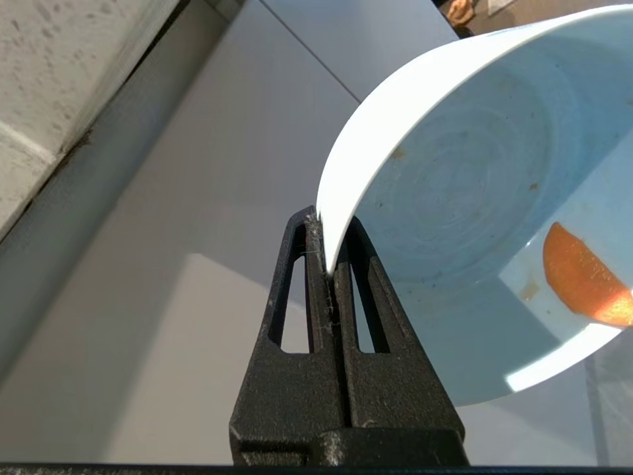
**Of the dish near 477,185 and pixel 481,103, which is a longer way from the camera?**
The dish near 477,185.

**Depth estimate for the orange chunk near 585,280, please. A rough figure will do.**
0.17 m.

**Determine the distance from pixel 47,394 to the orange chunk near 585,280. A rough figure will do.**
0.22 m.

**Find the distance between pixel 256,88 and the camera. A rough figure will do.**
0.33 m.

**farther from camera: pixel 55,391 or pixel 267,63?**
Pixel 267,63.

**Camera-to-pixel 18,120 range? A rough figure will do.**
0.17 m.

